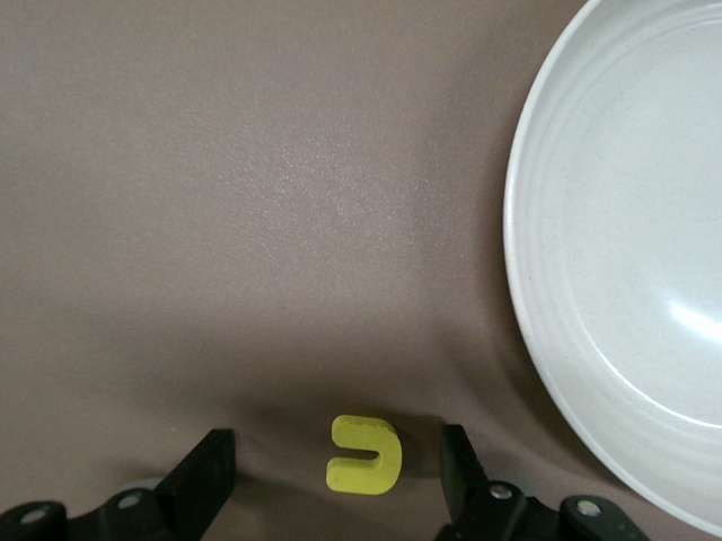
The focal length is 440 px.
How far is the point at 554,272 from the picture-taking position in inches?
5.69

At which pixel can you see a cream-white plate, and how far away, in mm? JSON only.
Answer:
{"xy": [632, 260], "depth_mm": 150}

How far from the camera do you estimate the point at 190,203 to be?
148 mm

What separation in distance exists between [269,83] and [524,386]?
0.452 ft

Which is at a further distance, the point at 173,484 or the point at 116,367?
the point at 116,367

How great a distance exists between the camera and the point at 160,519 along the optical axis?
98mm

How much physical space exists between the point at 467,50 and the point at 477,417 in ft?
0.425

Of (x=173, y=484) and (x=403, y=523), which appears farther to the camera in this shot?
(x=403, y=523)

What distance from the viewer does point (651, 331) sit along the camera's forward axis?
5.92 inches

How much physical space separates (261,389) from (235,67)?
111 mm

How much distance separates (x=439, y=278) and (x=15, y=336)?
0.473ft

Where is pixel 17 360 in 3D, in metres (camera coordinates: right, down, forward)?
(-0.116, 0.028, 0.144)

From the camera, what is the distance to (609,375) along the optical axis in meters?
0.148

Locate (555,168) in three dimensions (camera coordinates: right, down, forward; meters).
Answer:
(0.063, -0.035, 0.142)

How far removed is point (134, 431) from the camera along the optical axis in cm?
14.6

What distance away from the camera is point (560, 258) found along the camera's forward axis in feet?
0.479

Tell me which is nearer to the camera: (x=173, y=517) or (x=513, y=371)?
(x=173, y=517)

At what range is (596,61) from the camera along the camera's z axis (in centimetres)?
14.0
